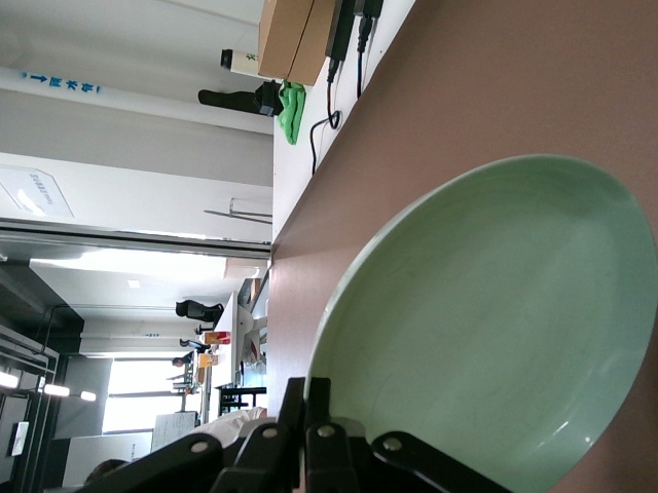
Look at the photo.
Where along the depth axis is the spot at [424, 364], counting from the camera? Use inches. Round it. 7 in.
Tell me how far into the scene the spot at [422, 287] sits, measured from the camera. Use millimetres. I'd estimate 167 mm.
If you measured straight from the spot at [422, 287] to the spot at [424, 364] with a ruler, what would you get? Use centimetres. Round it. 4 cm or so.
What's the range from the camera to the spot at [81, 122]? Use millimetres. About 2343 mm from the camera.
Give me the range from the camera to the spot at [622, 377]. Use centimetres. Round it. 19 cm.
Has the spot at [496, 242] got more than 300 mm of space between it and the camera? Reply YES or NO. NO
